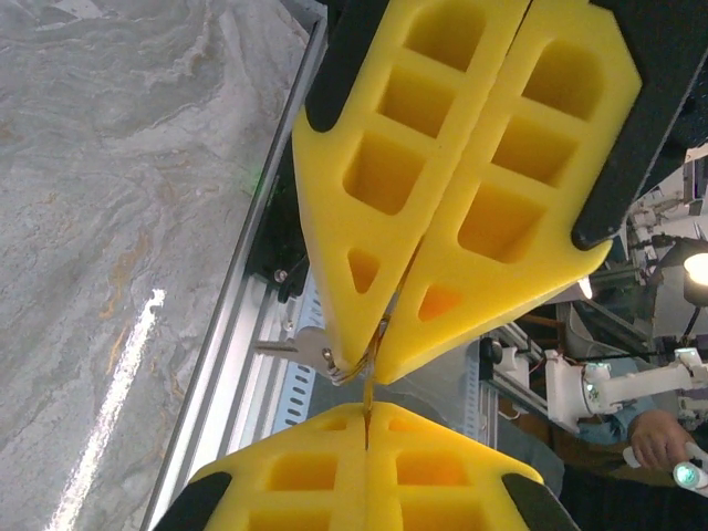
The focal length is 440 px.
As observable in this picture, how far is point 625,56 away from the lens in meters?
0.066

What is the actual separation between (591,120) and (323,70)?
0.043 meters

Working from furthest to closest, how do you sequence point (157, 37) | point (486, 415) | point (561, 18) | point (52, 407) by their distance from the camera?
point (486, 415) → point (157, 37) → point (52, 407) → point (561, 18)

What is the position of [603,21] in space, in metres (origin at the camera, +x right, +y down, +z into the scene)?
(0.037, -0.038, 0.066)

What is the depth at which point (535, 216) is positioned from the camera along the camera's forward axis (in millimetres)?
69

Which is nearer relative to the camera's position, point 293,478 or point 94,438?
point 293,478

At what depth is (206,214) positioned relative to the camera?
0.401 metres

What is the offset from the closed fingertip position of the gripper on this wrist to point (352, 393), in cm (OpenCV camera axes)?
(-0.9, 11.2, 40.9)

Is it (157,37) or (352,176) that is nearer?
(352,176)

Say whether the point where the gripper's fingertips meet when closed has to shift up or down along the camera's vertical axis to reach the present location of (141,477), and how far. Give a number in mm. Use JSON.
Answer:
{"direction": "down", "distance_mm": 118}

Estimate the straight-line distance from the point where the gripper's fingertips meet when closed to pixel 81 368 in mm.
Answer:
284

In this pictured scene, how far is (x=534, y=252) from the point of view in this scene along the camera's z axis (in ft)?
0.219

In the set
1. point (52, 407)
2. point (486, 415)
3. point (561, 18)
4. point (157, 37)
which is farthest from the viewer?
point (486, 415)

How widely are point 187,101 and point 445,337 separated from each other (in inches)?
16.61

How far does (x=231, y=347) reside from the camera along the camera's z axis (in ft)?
1.284

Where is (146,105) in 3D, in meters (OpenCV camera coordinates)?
(-0.187, -0.141, 0.377)

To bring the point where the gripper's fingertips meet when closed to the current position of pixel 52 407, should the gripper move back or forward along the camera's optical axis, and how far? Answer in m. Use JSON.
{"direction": "forward", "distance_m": 0.187}

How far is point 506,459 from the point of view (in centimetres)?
6.7

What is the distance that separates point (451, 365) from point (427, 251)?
0.666 metres

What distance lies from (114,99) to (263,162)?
15.4 cm

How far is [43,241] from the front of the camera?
11.65 inches

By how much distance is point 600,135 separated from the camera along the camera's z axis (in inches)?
2.60

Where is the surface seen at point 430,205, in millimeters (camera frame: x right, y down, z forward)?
(11, -9, 67)

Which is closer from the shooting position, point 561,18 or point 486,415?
point 561,18

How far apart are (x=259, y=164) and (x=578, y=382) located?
0.892 meters

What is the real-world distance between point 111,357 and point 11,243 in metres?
0.100

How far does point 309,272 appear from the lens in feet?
1.600
